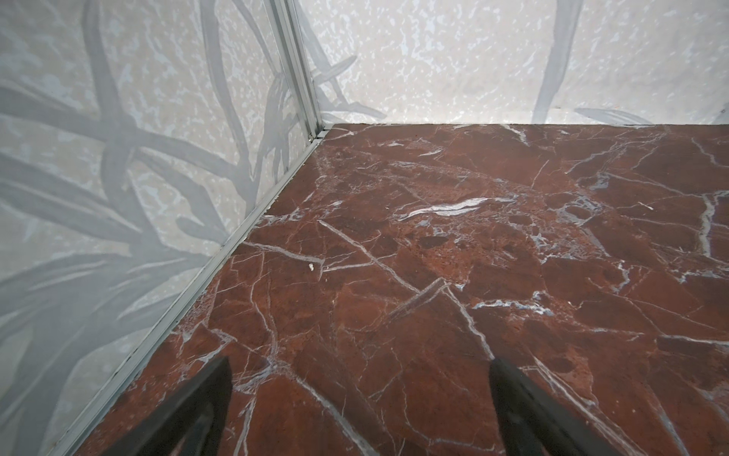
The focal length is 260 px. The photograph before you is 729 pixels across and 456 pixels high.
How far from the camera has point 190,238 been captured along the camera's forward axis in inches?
12.56

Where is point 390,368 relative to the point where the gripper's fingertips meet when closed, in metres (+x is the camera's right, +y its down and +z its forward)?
(0.021, 0.043, 0.087)

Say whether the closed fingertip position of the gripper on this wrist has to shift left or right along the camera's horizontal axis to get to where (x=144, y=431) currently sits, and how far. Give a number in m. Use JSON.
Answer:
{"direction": "left", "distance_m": 0.053}

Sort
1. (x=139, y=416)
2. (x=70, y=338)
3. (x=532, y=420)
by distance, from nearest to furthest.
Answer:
(x=532, y=420)
(x=139, y=416)
(x=70, y=338)

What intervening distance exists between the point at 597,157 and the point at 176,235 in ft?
1.659

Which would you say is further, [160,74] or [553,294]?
[160,74]

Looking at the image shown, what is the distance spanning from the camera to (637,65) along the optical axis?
0.324 meters

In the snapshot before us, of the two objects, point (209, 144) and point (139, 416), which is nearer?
point (139, 416)

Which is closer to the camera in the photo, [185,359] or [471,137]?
[185,359]

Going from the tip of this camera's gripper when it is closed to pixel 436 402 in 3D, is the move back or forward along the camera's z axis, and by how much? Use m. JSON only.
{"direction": "forward", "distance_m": 0.070}

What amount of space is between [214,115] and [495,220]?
36.1 centimetres

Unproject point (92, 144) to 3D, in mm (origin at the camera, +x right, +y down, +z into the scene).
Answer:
(-244, -70, 230)

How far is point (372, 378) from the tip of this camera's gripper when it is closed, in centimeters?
9.8

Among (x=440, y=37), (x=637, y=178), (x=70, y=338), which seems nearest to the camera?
(x=70, y=338)

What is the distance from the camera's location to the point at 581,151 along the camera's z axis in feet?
1.024

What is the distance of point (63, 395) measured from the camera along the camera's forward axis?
22.6cm

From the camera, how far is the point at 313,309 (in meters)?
0.222

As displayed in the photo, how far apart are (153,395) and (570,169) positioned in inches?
17.58

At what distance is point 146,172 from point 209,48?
164 mm

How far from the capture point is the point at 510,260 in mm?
225

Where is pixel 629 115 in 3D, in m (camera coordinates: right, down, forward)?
(0.372, -0.146, 0.356)

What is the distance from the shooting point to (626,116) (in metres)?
0.358

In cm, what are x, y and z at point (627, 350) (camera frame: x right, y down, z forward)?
(17.3, 7.5, 16.7)

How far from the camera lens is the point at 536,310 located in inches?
7.60

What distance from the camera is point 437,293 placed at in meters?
0.215

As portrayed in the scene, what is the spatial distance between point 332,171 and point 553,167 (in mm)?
275

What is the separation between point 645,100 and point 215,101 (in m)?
0.570
